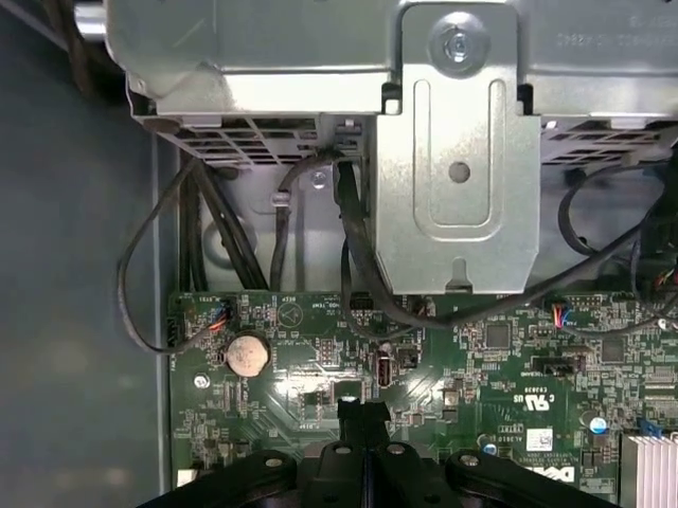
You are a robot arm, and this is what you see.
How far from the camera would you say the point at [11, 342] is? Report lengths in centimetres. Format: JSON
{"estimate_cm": 10.8}
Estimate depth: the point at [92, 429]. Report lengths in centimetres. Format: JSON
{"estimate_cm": 14.7}
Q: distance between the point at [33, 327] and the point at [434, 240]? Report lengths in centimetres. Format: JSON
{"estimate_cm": 11.7}
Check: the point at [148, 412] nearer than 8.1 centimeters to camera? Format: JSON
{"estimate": false}
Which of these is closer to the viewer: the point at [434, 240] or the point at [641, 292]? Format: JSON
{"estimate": "point at [434, 240]"}
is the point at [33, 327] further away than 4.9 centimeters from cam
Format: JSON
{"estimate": true}
